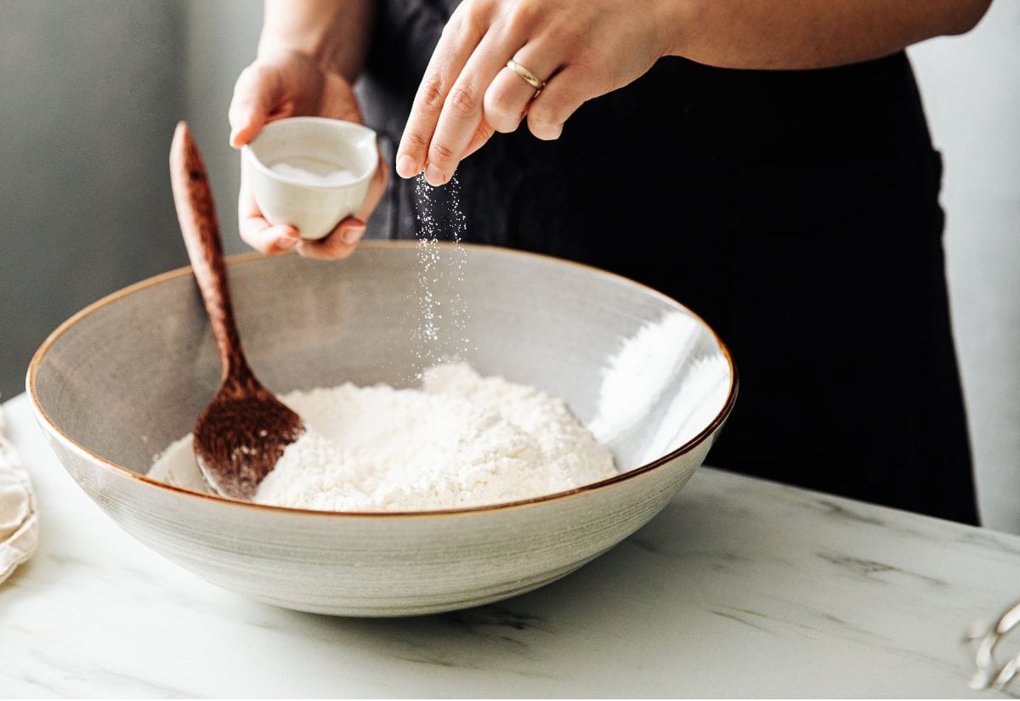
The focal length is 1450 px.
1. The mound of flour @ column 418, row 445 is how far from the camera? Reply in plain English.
Estimated at 62.1 centimetres.
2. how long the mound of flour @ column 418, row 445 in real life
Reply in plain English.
Around 19.2 centimetres, longest side.
